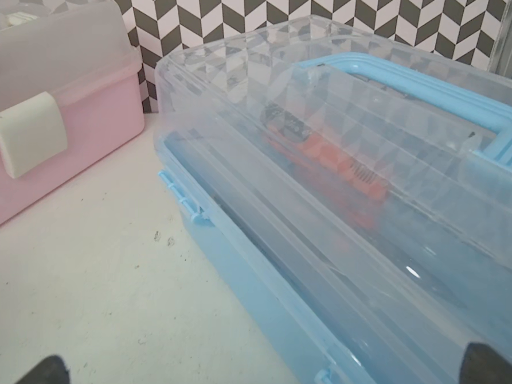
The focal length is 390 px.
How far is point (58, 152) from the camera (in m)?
0.352
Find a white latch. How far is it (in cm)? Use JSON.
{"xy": [27, 137], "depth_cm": 31.5}
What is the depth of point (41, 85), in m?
0.320
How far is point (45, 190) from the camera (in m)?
0.341
